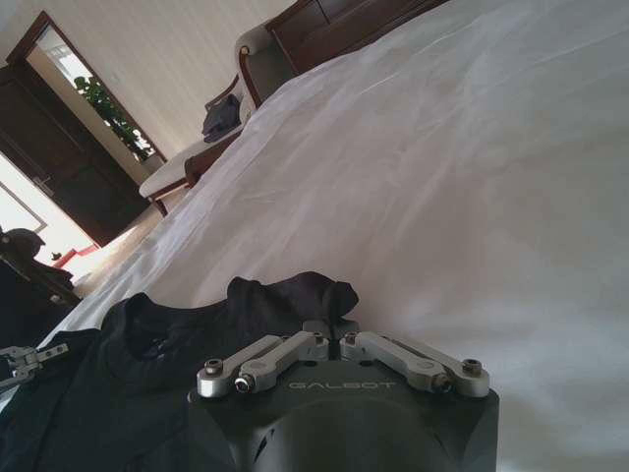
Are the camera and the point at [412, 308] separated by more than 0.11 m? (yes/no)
Yes.

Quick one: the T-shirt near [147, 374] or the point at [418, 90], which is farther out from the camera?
point at [418, 90]

